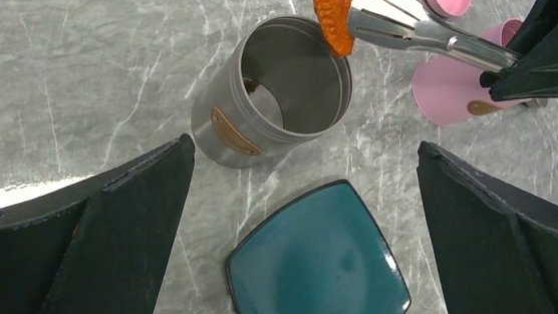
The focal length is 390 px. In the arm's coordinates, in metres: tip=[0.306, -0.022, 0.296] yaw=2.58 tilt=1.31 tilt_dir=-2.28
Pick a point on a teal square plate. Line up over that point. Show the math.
Teal square plate: at (315, 275)
Where the gripper would land: (173, 216)
Error right in the image: about 0.152 m
Error up in the image: about -0.052 m
Image right, in the arm's axes = (cos(yaw), sin(yaw)) = (cos(2.58), sin(2.58)) = (-0.846, 0.533)
Image up, in the arm's axes = (-sin(yaw), cos(yaw)) = (-0.533, -0.846)
Move = error right * image right + error up * image up = 0.152 * (-0.846, 0.533) + (-0.052) * (-0.533, -0.846) = (-0.101, 0.125) m
Target = tip + move = (0.306, -0.022) + (-0.101, 0.125) = (0.205, 0.103) m
Distance to move = sqrt((-0.101)^2 + 0.125^2) = 0.161 m
Already lined up (within 0.02 m)? 0.161 >= 0.02, so no
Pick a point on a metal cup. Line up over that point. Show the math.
Metal cup: at (282, 89)
Where the gripper would land: (173, 216)
Error right in the image: about 0.089 m
Error up in the image: about 0.139 m
Image right, in the arm's axes = (cos(yaw), sin(yaw)) = (cos(2.58), sin(2.58)) = (-0.846, 0.533)
Image up, in the arm's axes = (-sin(yaw), cos(yaw)) = (-0.533, -0.846)
Move = error right * image right + error up * image up = 0.089 * (-0.846, 0.533) + 0.139 * (-0.533, -0.846) = (-0.149, -0.070) m
Target = tip + move = (0.306, -0.022) + (-0.149, -0.070) = (0.157, -0.092) m
Distance to move = sqrt((-0.149)^2 + (-0.070)^2) = 0.165 m
Already lined up (within 0.02 m)? 0.165 >= 0.02, so no
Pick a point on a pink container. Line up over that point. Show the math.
Pink container: at (449, 93)
Where the gripper would land: (173, 216)
Error right in the image: about 0.329 m
Error up in the image: about 0.181 m
Image right, in the arm's axes = (cos(yaw), sin(yaw)) = (cos(2.58), sin(2.58)) = (-0.846, 0.533)
Image up, in the arm's axes = (-sin(yaw), cos(yaw)) = (-0.533, -0.846)
Move = error right * image right + error up * image up = 0.329 * (-0.846, 0.533) + 0.181 * (-0.533, -0.846) = (-0.375, 0.022) m
Target = tip + move = (0.306, -0.022) + (-0.375, 0.022) = (-0.069, 0.000) m
Distance to move = sqrt((-0.375)^2 + 0.022^2) = 0.376 m
Already lined up (within 0.02 m)? 0.376 >= 0.02, so no
